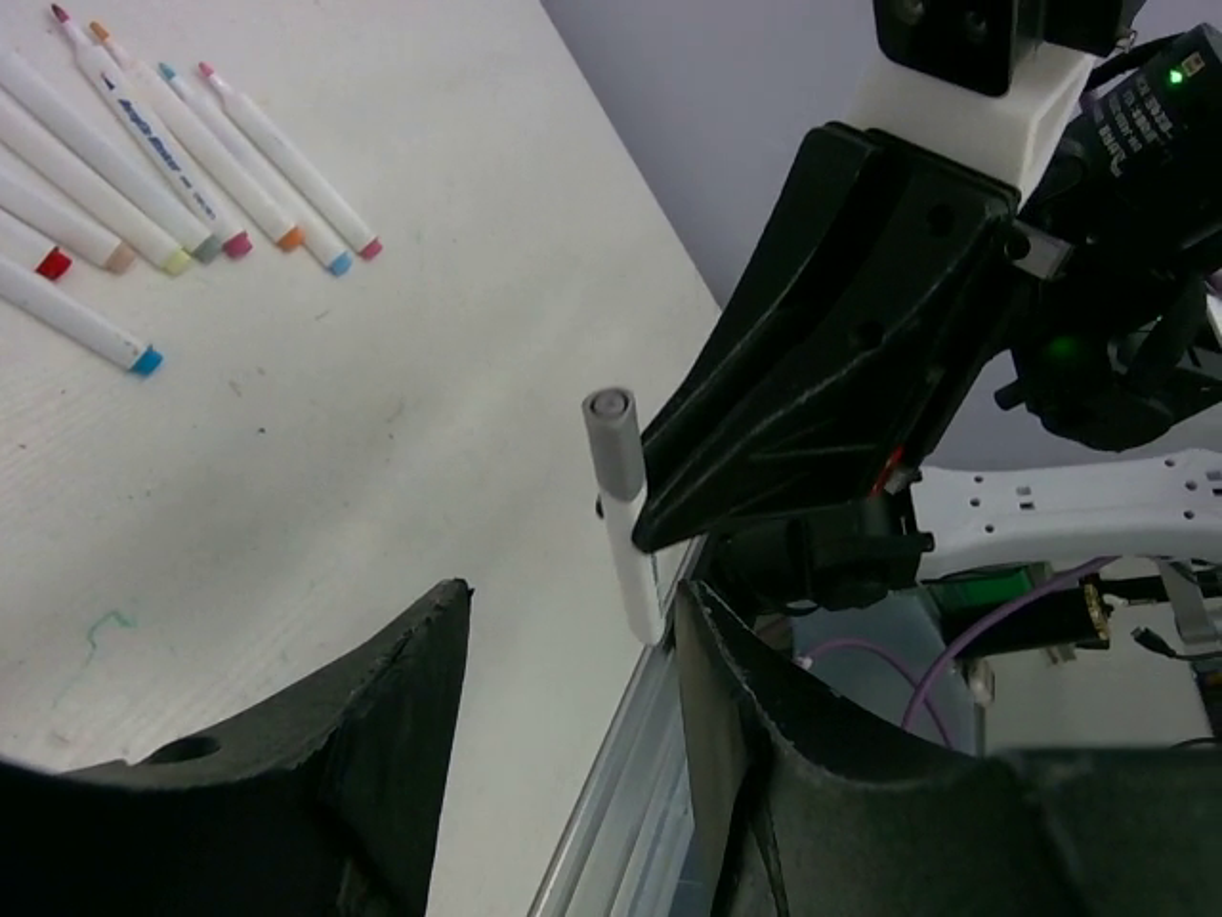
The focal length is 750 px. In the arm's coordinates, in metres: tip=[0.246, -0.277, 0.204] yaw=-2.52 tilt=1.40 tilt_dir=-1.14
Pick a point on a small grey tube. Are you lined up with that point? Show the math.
Small grey tube: pixel (608, 411)
Going straight down, the gripper lands at: (184, 698)
Gap right in the image ≈ 0.006 m
Gap up in the image ≈ 0.043 m
Image right, in the arm's axes = (cos(yaw), sin(yaw)) = (cos(-2.52), sin(-2.52)) = (-0.813, -0.582)
Image up, in the arm's axes = (-sin(yaw), cos(yaw)) = (0.582, -0.813)
Move = gap right × image right + gap up × image up = 0.006 × (-0.813, -0.582) + 0.043 × (0.582, -0.813) = (0.020, -0.038) m
Goal = tip + move = (0.246, -0.277) + (0.020, -0.038) = (0.266, -0.315) m
Length of the move = √(0.020² + (-0.038)²) = 0.043 m
Lined up (within 0.02 m)? 0.043 ≥ 0.02, so no
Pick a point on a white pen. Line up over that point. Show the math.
White pen: pixel (249, 115)
Going straight down, the gripper lands at: (184, 698)
Gap right in the image ≈ -0.040 m (as if seen from straight overhead; perspective puts the point's pixel right of the landing spot)
Gap up in the image ≈ 0.261 m
Image right, in the arm's axes = (cos(yaw), sin(yaw)) = (cos(-2.52), sin(-2.52)) = (-0.813, -0.582)
Image up, in the arm's axes = (-sin(yaw), cos(yaw)) = (0.582, -0.813)
Move = gap right × image right + gap up × image up = -0.040 × (-0.813, -0.582) + 0.261 × (0.582, -0.813) = (0.184, -0.189) m
Goal = tip + move = (0.246, -0.277) + (0.184, -0.189) = (0.430, -0.466) m
Length of the move = √(0.184² + (-0.189)²) = 0.264 m
Lined up already (within 0.02 m)? 0.264 ≥ 0.02, so no
